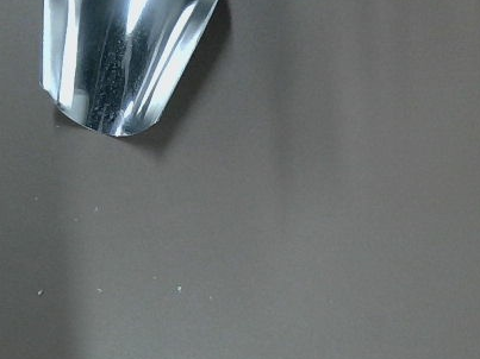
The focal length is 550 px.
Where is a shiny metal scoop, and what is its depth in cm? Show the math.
Pixel: (126, 8)
Endpoints: (44, 37), (197, 42)
Size in pixels = sqrt((197 - 44)^2 + (42 - 37)^2) = 153 px
True size: about 8.3 cm
Distance from the camera = focal length * true size / size in pixels = 550 * 8.3 / 153 = 29.8 cm
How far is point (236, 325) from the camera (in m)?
0.332
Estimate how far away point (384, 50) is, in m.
0.326
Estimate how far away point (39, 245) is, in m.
0.329
